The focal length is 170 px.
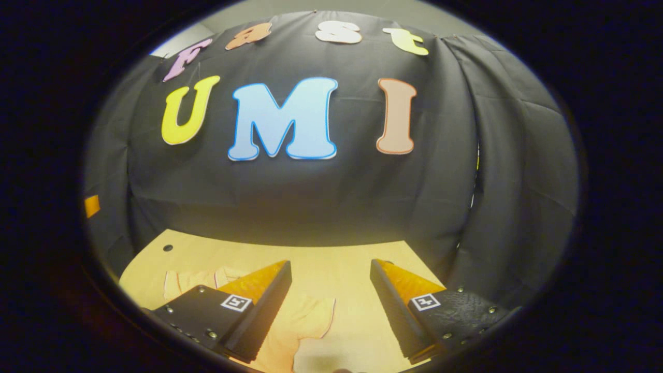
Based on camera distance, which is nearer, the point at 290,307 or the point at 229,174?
the point at 290,307

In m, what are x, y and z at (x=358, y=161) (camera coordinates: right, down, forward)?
(0.085, -0.105, 0.521)

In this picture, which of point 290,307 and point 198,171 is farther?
point 198,171

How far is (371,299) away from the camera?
332 millimetres

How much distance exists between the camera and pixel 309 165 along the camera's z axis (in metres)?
0.513

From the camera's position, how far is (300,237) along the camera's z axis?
56.6cm

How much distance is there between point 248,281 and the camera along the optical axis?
0.301ft

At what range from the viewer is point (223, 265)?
0.405 metres

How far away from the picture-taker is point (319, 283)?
0.397 metres

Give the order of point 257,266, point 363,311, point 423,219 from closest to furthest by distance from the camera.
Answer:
point 363,311
point 257,266
point 423,219

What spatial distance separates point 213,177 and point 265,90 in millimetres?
404

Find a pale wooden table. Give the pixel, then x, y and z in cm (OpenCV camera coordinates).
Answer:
(332, 259), at (0.1, 25.9, 50.6)

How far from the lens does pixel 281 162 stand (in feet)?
1.660

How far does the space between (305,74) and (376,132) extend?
0.360m

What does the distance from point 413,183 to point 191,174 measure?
2.827 ft

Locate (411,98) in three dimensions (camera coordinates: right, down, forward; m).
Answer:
(0.303, -0.398, 0.488)

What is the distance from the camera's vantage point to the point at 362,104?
19.06 inches
